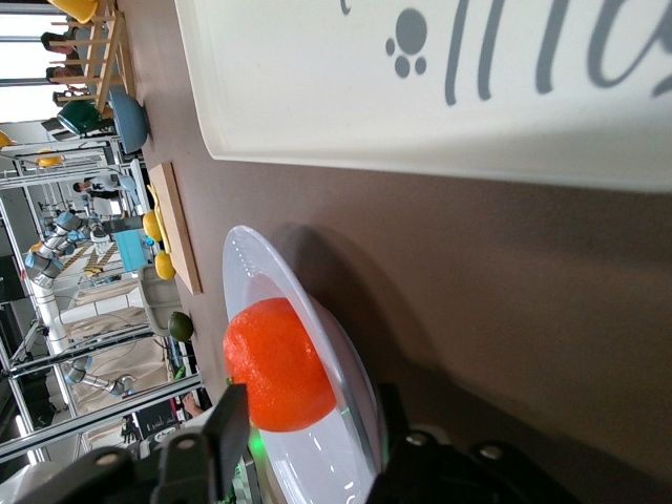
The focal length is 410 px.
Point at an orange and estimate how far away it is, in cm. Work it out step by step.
Pixel: (269, 351)
Edges: (247, 308), (303, 428)
Size in the image = sqrt((303 - 247)**2 + (428 - 308)**2) = 132 px
True size ~ 6.8 cm
Depth = focal length * true size / size in the image = 410 * 6.8 / 132 = 21.1 cm
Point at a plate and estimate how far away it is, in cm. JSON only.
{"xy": [326, 462], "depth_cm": 26.5}
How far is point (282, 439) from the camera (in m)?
0.307
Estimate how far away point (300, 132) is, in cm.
20.4
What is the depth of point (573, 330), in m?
0.099
